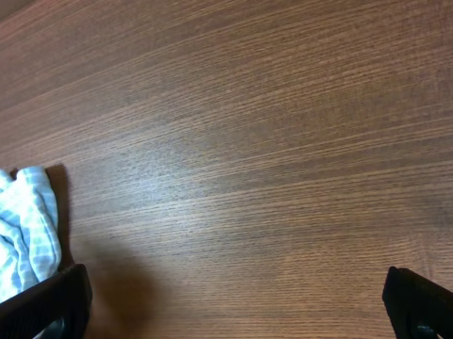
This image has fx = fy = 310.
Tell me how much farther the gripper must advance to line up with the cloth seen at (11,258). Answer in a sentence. For the fingertips to be even with the cloth seen at (11,258), the arm must advance 16.1cm.
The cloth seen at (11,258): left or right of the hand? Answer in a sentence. Relative to the gripper, the cloth seen at (11,258) is on the left.
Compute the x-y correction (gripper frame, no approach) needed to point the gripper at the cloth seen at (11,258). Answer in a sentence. The alignment correction needed for the cloth seen at (11,258) in the gripper frame is 23.0cm to the left and 13.4cm down.
